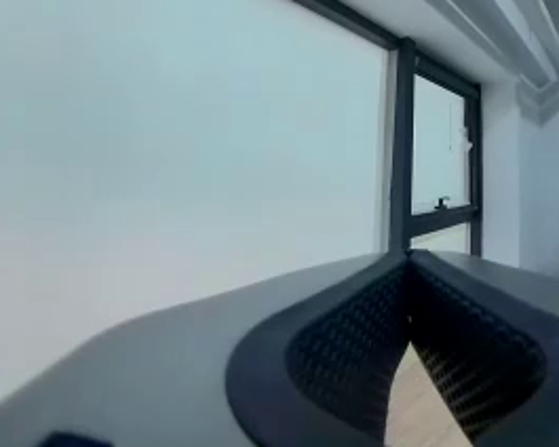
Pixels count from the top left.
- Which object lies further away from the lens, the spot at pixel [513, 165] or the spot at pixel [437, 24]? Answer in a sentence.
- Seen from the camera, of the spot at pixel [513, 165] and the spot at pixel [437, 24] the further one is the spot at pixel [513, 165].
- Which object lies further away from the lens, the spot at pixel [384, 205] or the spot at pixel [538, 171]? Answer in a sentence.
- Seen from the camera, of the spot at pixel [384, 205] and the spot at pixel [538, 171] the further one is the spot at pixel [538, 171].
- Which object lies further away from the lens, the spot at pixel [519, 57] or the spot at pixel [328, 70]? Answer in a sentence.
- Seen from the camera, of the spot at pixel [519, 57] and the spot at pixel [328, 70] the further one is the spot at pixel [519, 57].
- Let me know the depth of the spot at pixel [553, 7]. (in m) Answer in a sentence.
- The distance from the camera to the spot at pixel [553, 7] is 1.75 metres.
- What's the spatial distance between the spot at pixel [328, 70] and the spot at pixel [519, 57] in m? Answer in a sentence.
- The vector from the spot at pixel [328, 70] to the spot at pixel [519, 57] has a length of 1.60 metres.
